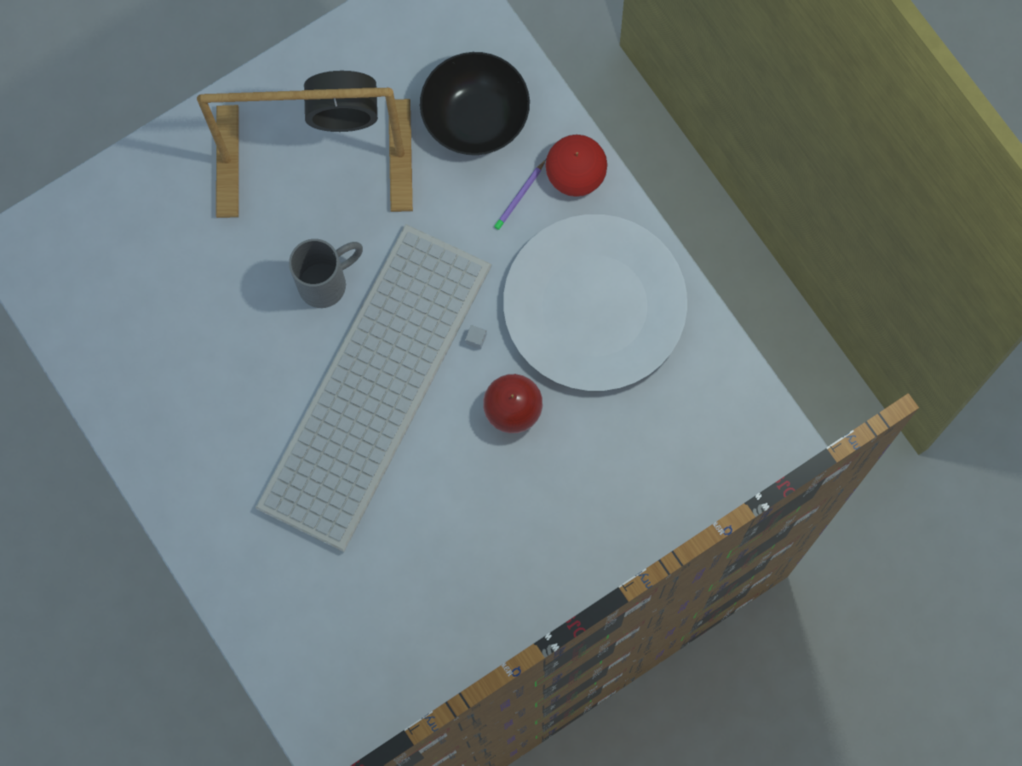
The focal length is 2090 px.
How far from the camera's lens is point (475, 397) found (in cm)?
277.3

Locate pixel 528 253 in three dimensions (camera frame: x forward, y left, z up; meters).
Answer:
(2.798, -0.023, 0.174)

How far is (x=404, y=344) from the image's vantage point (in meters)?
2.77

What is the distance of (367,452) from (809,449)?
22.90 inches

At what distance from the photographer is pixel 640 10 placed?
11.647ft

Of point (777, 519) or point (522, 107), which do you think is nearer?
point (777, 519)

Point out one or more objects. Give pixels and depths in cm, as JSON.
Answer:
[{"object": "keyboard", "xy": [374, 388], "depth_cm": 276.0}, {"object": "cube", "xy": [475, 337], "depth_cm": 276.9}]

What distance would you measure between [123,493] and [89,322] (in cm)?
23.9

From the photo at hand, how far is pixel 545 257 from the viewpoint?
280.6cm

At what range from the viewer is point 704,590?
108.60 inches

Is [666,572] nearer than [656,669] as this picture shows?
Yes

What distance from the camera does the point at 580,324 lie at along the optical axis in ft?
9.15

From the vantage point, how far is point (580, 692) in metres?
3.02

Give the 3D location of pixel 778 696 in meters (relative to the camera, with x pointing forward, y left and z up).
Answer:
(3.506, -0.450, -0.527)

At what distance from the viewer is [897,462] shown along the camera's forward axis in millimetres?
3600

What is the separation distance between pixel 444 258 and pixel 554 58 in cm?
108.6

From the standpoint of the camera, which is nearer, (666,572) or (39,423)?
(666,572)

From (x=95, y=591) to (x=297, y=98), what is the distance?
1261 mm
